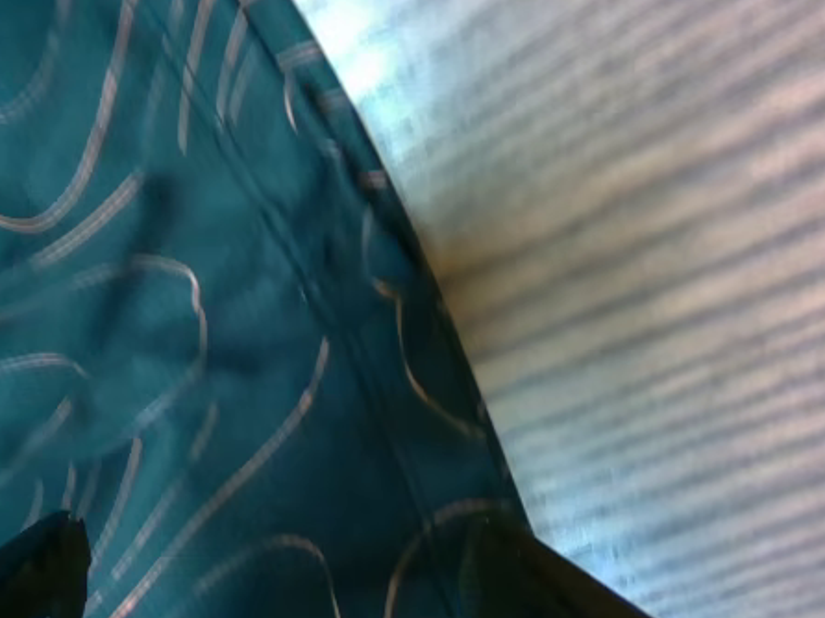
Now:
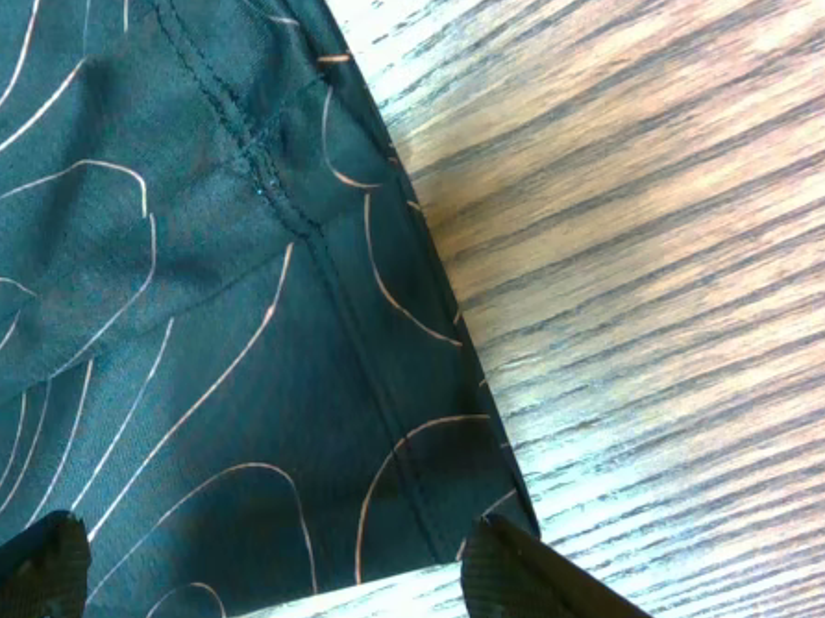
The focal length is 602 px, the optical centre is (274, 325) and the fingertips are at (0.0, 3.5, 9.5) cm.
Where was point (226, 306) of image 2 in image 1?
[267, 394]
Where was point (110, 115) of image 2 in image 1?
[168, 224]
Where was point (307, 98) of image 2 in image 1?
[350, 219]
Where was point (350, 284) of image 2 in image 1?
[382, 376]
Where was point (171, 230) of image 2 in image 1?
[219, 324]
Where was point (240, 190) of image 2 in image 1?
[285, 292]
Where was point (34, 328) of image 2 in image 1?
[87, 407]
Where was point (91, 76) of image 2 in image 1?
[153, 191]
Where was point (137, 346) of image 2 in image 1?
[182, 428]
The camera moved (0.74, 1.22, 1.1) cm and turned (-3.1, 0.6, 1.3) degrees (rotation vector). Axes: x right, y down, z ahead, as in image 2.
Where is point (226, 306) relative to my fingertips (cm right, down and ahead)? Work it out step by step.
Same point in image 1: (267, 394)
Lens distortion: small
Without the rotation = (267, 394) rotated by (3.1, -0.6, -1.3) degrees = (262, 361)
Shift in y = 361 - 306 = 55 px
Pixels from centre = 361 - 325 = 36 px
Depth = (focal length · move down - pixels from centre · move ahead) / shift = (602 · 1.22 - 36 · 1.1) / 55 = (734.44 - 39.6) / 55 = 694.84 / 55 = 12.6 cm
Right of the camera = (x - centre x) · depth / focal length = (226 - 274) · 12.6 / 602 = -1.0 cm
Down from the camera = (y - centre y) · depth / focal length = (306 - 325) · 12.6 / 602 = -0.4 cm
From the fingertips = (right, down, depth) - fingertips = (-1.0, -0.4, 12.6) - (0.0, 3.5, 9.5) = (-1.0, -3.9, 3.1) cm
Between the fingers? no
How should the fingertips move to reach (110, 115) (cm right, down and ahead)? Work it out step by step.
Same point in image 1: (168, 224)
Lens distortion: small
Without the rotation = (168, 224) rotated by (3.1, -0.6, -1.3) degrees = (158, 192)
Shift in y = 192 - 115 = 77 px
Pixels from centre = 192 - 325 = -133 px
Depth = (focal length · move down - pixels from centre · move ahead) / shift = (602 · 1.22 - (-133) · 1.1) / 77 = (734.44 - (-146.3)) / 77 = 880.74 / 77 = 11.4 cm
Right of the camera = (x - centre x) · depth / focal length = (110 - 274) · 11.4 / 602 = -3.1 cm
Down from the camera = (y - centre y) · depth / focal length = (115 - 325) · 11.4 / 602 = -4.0 cm
From the fingertips = (right, down, depth) - fingertips = (-3.1, -4.0, 11.4) - (0.0, 3.5, 9.5) = (-3.1, -7.5, 1.9) cm
Between the fingers? no
